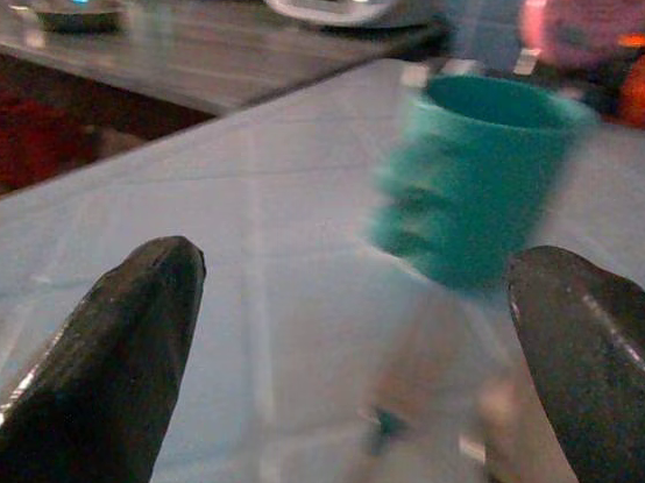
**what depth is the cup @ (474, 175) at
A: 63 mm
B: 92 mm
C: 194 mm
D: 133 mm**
C

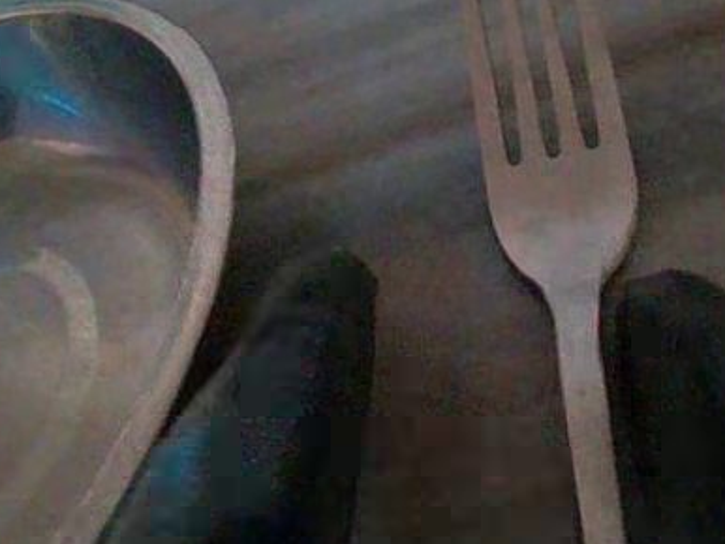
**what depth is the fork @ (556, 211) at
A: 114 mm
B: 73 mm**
A

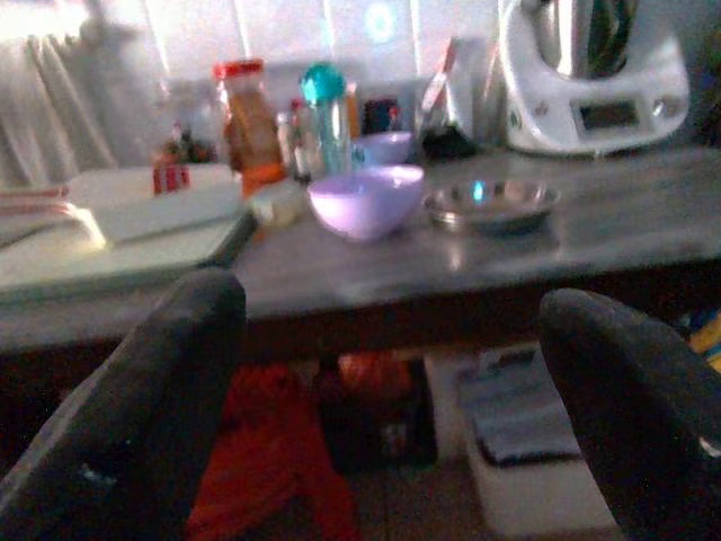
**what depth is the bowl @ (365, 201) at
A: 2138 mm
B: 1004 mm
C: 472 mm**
C

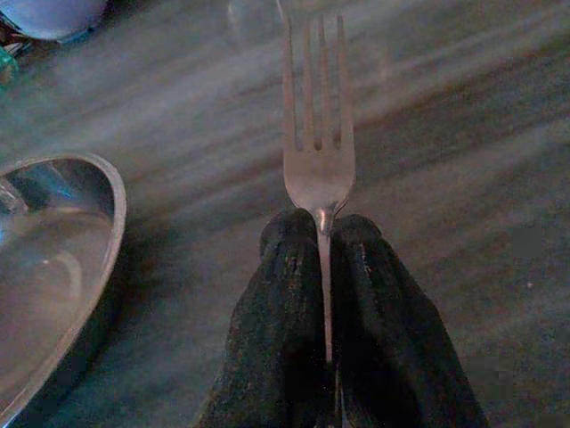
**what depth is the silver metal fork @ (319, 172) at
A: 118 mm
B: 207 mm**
A

